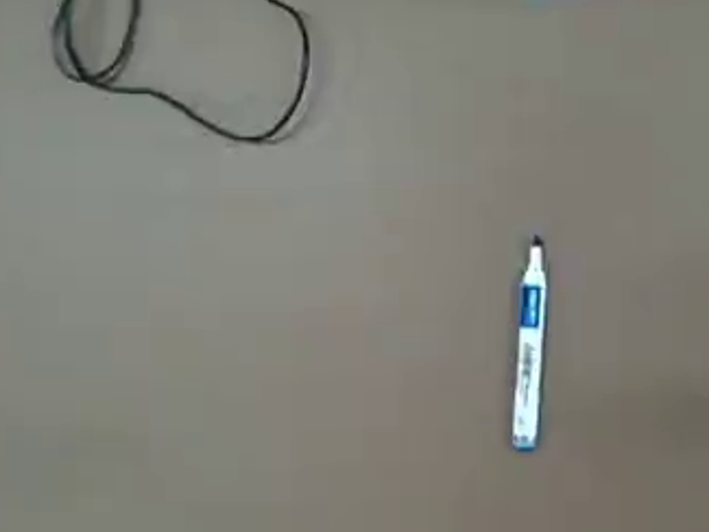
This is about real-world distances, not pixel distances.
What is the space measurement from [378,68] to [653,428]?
28.9 cm

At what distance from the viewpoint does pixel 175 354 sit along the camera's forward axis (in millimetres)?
582

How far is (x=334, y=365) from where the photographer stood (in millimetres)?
561

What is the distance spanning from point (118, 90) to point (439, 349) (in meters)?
0.265

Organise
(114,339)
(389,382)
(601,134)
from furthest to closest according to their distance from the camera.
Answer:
1. (114,339)
2. (389,382)
3. (601,134)

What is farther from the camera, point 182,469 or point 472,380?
point 182,469

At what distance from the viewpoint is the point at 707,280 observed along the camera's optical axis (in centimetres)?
51.2

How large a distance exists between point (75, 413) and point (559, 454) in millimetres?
327

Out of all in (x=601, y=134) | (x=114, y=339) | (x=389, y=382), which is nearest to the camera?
(x=601, y=134)

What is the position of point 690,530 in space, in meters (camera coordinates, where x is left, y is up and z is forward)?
(-0.219, -0.174, 0.520)

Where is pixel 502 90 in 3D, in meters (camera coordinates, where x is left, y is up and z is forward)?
(-0.093, 0.110, 0.531)

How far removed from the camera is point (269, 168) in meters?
0.563

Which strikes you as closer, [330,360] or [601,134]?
[601,134]

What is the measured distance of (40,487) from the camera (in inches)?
23.87

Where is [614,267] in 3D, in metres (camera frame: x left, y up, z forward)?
(-0.165, 0.000, 0.523)

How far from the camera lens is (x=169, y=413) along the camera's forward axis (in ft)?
1.921

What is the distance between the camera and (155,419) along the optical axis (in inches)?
23.13

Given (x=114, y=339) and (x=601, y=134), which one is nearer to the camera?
(x=601, y=134)

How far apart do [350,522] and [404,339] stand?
130mm

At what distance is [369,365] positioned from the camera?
21.92 inches

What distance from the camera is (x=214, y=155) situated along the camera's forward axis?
0.570 metres

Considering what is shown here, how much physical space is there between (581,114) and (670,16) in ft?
0.262

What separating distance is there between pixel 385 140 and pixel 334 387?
0.163m
